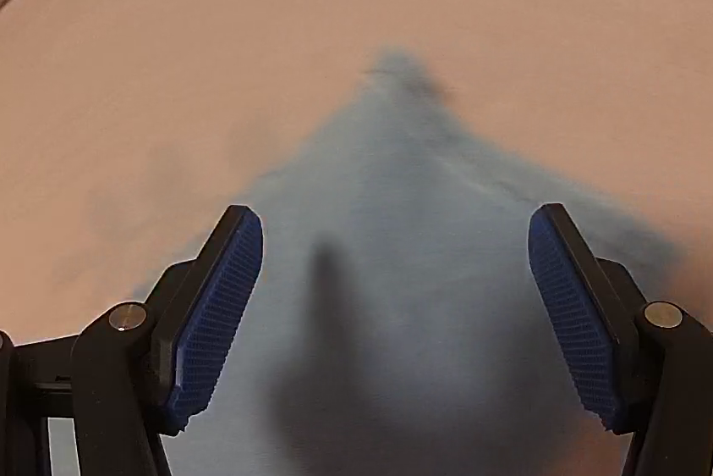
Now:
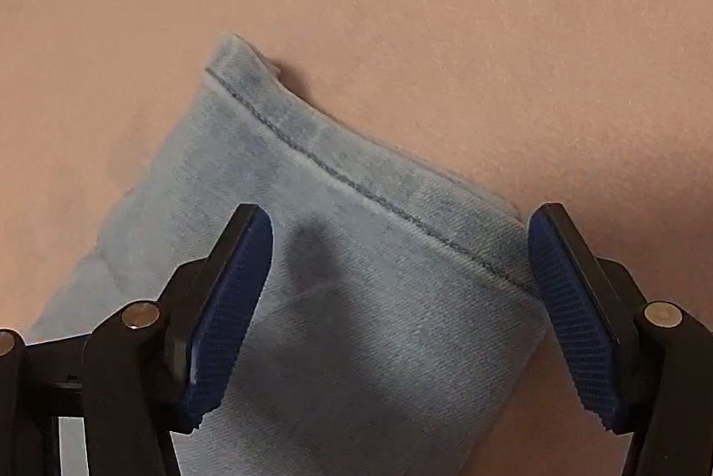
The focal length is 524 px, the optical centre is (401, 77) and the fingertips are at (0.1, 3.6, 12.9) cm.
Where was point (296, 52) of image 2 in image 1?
[436, 68]
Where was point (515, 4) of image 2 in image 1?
[635, 48]
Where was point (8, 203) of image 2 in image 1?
[86, 174]
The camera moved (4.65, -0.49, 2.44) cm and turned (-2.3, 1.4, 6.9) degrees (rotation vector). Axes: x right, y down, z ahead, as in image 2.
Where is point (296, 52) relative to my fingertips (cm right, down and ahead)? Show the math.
Same point in image 1: (436, 68)
Lens distortion: small
With the camera's turn undone = (436, 68) rotated by (2.3, -1.4, -6.9) degrees = (421, 44)
Shift in x = 421 − 296 = 125 px
Pixels from centre = 421 − 401 = 20 px
Depth = (focal length × move right − pixels from centre × move ahead) / shift = (524 × 4.65 − 20 × 2.44) / 125 = (2436.6 − 48.8) / 125 = 2387.8 / 125 = 19.1 cm
Right of the camera = (x − centre x) × depth / focal length = (296 − 401) × 19.1 / 524 = -3.8 cm
Down from the camera = (y − centre y) × depth / focal length = (52 − 77) × 19.1 / 524 = -0.9 cm
From the fingertips = (right, down, depth) − fingertips = (-3.8, -0.9, 19.1) − (0.1, 3.6, 12.9) = (-3.9, -4.5, 6.2) cm
Would closing now pinch that exact spot? no
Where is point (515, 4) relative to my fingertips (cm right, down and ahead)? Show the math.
Same point in image 1: (635, 48)
Lens distortion: too large to triangulate
Depth by eye ≈ 16.4 cm
Right of the camera = (x − centre x) × depth / focal length = (515 − 401) × 16.4 / 524 = 3.6 cm
Down from the camera = (y − centre y) × depth / focal length = (4 − 77) × 16.4 / 524 = -2.3 cm
From the fingertips = (right, down, depth) − fingertips = (3.6, -2.3, 16.4) − (0.1, 3.6, 12.9) = (3.5, -5.9, 3.5) cm
Would closing now pinch that exact spot? no
